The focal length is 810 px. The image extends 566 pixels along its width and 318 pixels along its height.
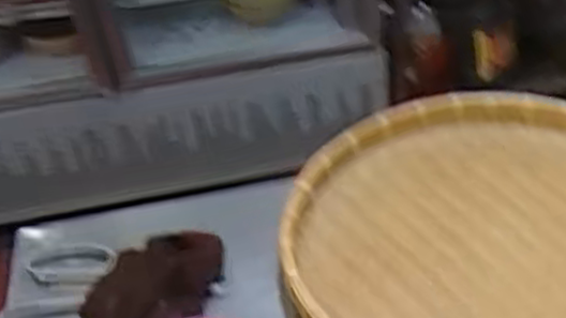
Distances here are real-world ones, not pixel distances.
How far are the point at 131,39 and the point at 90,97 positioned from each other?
0.133 m

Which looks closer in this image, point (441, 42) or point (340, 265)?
point (340, 265)

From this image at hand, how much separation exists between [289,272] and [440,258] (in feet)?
0.483

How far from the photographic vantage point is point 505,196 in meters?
0.803

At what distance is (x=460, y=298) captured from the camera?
28.78 inches

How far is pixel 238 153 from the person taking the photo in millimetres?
1737

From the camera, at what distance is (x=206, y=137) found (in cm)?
170.1

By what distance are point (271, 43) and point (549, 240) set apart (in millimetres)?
978

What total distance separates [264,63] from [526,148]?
0.855 m

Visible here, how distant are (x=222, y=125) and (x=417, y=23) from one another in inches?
19.53

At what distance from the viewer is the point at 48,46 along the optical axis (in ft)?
4.901

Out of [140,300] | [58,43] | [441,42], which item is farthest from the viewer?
[441,42]

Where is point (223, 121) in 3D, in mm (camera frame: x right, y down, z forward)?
(-117, -76, 1690)

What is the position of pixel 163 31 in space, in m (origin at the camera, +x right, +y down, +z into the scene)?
(-0.223, -0.242, 1.603)

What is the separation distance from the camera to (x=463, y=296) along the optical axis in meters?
0.733

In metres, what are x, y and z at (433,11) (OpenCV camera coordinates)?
(0.335, -0.330, 1.780)

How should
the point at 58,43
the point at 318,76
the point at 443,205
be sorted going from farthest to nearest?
the point at 318,76 → the point at 58,43 → the point at 443,205

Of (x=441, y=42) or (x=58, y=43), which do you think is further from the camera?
(x=441, y=42)

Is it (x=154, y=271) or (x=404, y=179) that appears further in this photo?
(x=404, y=179)

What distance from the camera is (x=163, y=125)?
166.2 centimetres

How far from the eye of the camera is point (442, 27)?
180.7cm

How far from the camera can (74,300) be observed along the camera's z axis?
767mm

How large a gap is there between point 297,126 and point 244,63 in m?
0.185
